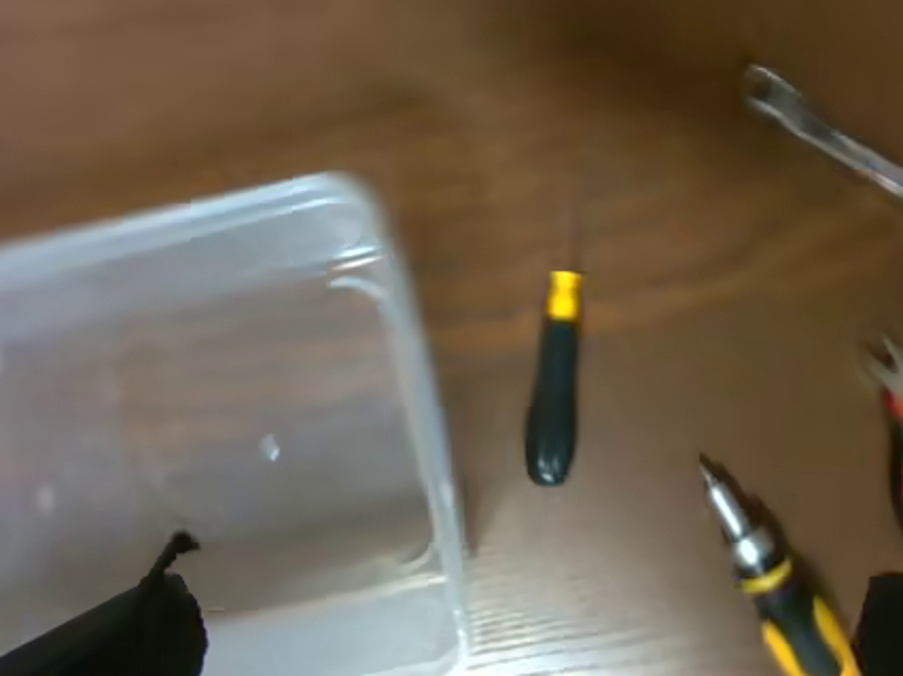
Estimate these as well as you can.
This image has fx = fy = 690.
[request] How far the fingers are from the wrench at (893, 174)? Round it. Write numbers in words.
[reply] Thirty-one centimetres
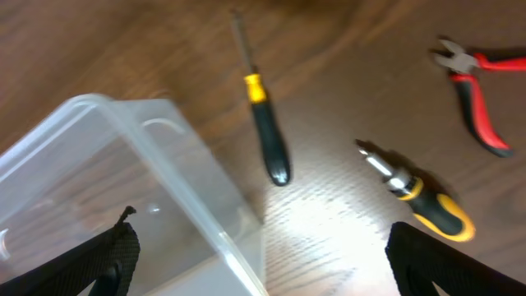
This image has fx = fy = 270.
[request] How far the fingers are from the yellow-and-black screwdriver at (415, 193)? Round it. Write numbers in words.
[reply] Eighteen centimetres
